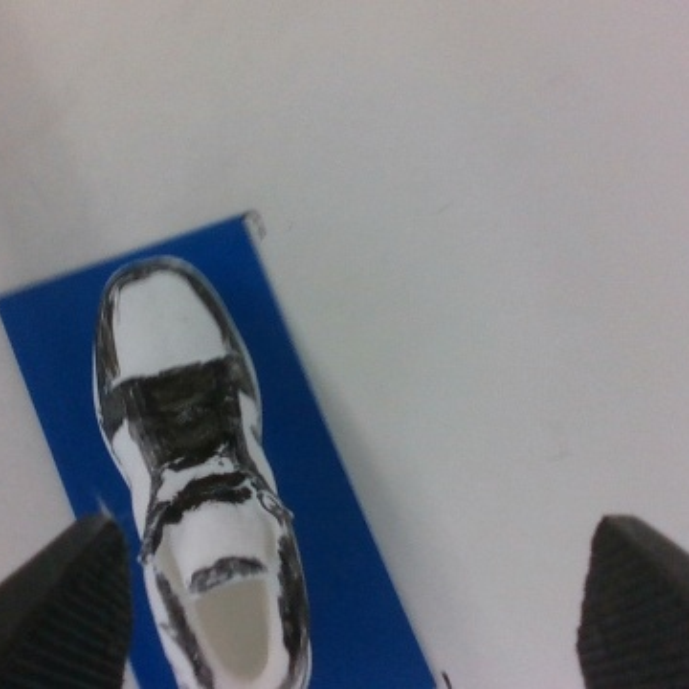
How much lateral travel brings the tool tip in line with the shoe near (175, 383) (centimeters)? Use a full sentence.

Centering the tool tip on the shoe near (175, 383) calls for a sideways translation of 4.8 centimeters left.

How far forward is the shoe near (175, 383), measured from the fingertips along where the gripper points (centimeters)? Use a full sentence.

In the gripper's forward direction, the gap from the tips to the shoe near (175, 383) measures 14.1 centimeters.

